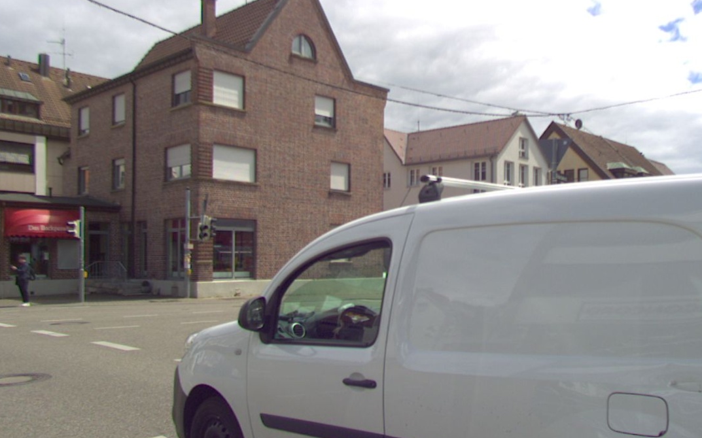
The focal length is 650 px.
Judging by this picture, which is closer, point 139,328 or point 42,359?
point 42,359

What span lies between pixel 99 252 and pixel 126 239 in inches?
76.0

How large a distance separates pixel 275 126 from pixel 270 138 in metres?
0.60

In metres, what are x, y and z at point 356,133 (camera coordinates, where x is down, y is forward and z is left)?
(-4.11, 32.40, -0.34)

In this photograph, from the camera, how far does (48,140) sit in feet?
146

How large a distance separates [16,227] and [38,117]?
63.8 feet

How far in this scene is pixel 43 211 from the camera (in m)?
29.1

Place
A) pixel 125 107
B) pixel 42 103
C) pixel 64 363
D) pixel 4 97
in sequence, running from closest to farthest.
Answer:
1. pixel 64 363
2. pixel 125 107
3. pixel 4 97
4. pixel 42 103

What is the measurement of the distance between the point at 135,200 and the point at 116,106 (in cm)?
495

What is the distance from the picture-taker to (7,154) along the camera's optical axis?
4296 centimetres

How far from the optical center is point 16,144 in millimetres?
43313

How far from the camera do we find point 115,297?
28.3 meters

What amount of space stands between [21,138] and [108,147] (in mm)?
14605

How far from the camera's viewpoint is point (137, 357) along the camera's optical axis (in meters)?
10.3

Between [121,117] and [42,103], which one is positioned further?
[42,103]

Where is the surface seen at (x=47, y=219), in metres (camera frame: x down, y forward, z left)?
(0.04, 28.46, 12.57)

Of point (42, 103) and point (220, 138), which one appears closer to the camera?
point (220, 138)

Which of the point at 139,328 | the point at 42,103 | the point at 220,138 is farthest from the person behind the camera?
the point at 42,103

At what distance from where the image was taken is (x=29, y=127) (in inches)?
1719

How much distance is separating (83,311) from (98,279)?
9637 millimetres

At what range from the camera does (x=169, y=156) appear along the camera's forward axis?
28297 mm

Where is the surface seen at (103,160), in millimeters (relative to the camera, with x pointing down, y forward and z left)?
(-2698, 32545, 11770)

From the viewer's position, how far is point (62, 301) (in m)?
27.2
